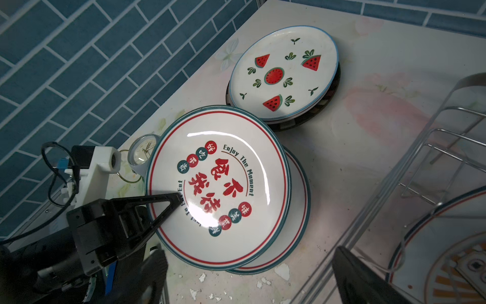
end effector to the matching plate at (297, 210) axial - 4.8 inches.
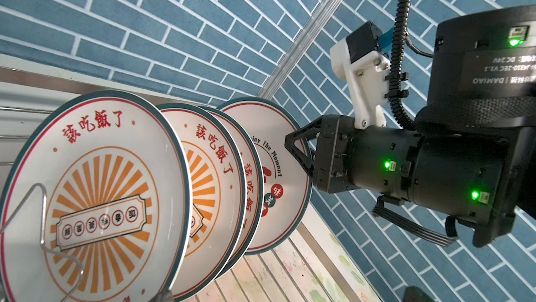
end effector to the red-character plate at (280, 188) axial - 8.1 inches.
